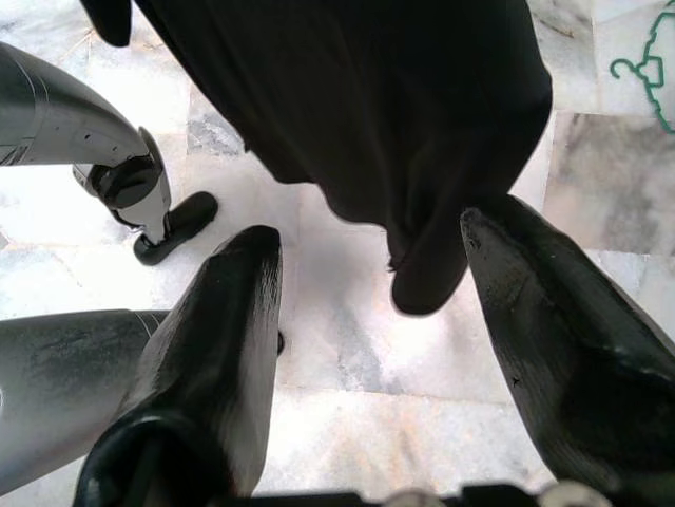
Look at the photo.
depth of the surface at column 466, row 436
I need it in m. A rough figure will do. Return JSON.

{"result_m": 0.80}

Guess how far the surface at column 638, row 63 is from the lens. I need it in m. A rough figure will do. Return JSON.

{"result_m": 0.97}

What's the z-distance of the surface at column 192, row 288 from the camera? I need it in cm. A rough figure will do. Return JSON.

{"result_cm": 7}

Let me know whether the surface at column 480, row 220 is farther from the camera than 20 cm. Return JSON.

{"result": false}

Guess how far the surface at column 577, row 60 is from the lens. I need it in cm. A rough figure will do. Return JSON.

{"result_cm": 97}

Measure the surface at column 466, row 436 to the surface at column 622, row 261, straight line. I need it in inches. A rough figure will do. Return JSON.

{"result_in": 19}

